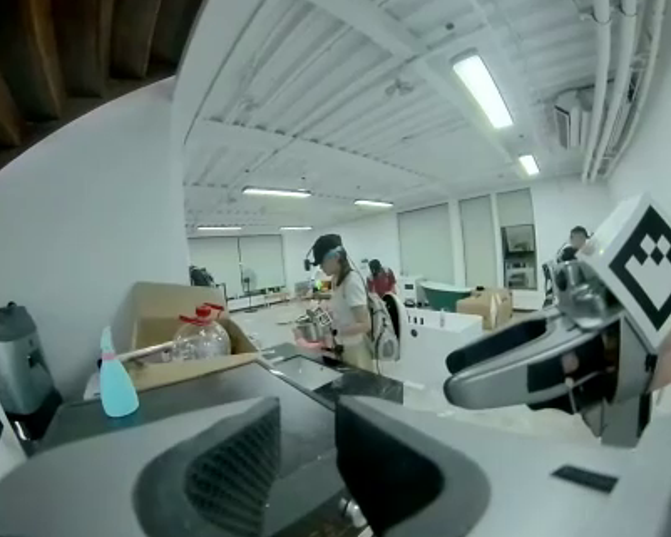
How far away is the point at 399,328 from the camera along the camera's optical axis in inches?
60.24

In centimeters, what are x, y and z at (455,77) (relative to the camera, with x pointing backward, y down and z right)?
(-160.0, -145.0, 94.9)

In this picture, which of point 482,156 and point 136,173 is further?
point 482,156

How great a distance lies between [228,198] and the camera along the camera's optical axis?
14.279 ft

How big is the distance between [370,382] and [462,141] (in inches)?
134.28

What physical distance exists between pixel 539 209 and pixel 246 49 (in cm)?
569.4

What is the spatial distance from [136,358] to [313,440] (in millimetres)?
745

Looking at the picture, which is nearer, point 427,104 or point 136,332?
point 136,332

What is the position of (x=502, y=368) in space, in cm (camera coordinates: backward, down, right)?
(-13.5, 6.0, 10.3)

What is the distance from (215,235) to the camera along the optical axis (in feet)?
18.794

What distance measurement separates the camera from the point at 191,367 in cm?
70.1

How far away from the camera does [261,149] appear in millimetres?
2629

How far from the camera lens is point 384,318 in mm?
1497

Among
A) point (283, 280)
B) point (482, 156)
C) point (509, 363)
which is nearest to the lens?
point (509, 363)

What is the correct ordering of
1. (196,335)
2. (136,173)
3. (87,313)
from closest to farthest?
(196,335) < (87,313) < (136,173)

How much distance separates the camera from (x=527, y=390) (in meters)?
0.126

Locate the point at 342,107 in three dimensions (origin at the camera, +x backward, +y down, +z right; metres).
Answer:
(-2.270, -1.589, 0.093)

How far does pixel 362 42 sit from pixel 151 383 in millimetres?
2217

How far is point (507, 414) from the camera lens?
184.1 centimetres

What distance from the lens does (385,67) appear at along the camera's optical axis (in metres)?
1.716

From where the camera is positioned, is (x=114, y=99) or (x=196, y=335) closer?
(x=196, y=335)

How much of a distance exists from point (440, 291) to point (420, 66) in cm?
436.0

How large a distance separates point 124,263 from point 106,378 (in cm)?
111.6
